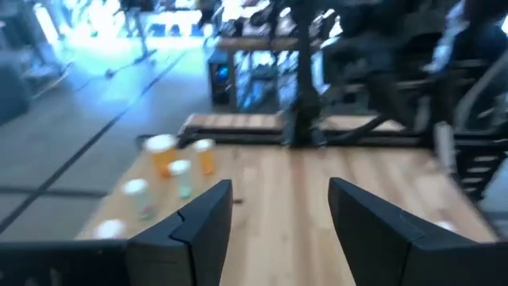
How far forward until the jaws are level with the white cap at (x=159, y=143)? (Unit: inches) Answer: About 12.3 in along the axis.
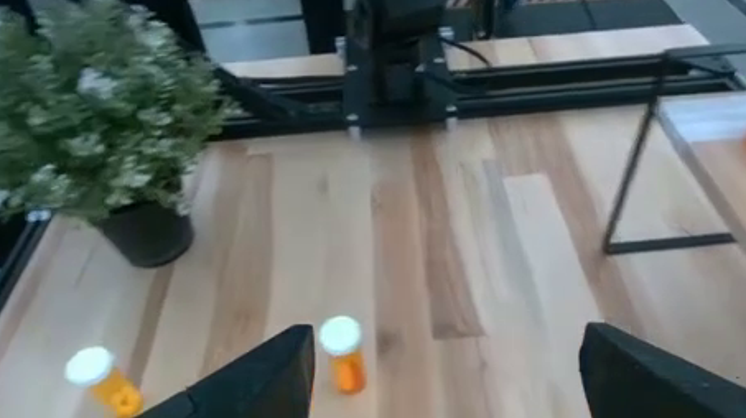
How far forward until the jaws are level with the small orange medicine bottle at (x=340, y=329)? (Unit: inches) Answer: About 8.3 in along the axis.
